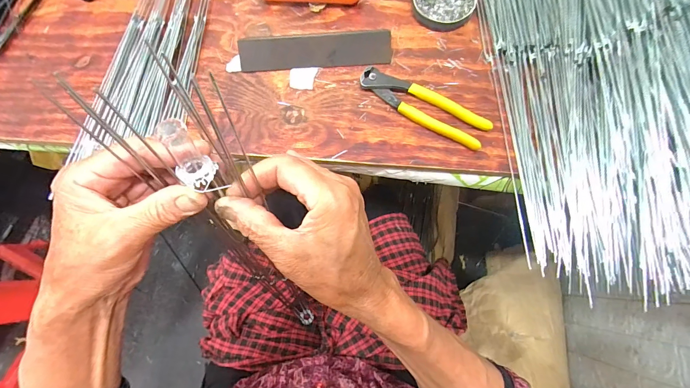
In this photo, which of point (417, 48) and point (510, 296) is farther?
point (510, 296)

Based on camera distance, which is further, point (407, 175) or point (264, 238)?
point (407, 175)

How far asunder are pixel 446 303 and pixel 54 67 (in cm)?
67.3

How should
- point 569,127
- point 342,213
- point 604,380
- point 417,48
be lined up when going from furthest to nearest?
point 604,380, point 417,48, point 569,127, point 342,213

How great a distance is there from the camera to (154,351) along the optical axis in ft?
3.28

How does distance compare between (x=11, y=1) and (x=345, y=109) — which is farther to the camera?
(x=11, y=1)

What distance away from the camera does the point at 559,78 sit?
1.243 ft

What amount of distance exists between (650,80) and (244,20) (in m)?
0.50

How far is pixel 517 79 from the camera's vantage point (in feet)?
1.30

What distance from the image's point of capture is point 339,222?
0.20 m

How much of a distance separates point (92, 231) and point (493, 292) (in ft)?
2.80

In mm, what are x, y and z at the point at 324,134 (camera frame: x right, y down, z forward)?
(-26, -74, 393)

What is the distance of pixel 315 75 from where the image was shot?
412mm

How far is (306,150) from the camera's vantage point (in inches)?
15.19

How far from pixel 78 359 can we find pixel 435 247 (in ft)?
3.06

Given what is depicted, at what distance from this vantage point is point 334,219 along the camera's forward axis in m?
0.20

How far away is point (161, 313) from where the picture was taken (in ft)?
3.37

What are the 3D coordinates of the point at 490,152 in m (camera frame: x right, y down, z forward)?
(0.173, -0.050, 0.377)

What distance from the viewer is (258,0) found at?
44.8 cm

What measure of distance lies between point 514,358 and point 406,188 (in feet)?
1.81

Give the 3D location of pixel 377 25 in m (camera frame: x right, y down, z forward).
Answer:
(0.045, -0.231, 0.434)

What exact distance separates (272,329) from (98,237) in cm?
34.2

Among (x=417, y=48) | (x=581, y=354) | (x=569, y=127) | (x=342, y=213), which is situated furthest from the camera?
(x=581, y=354)
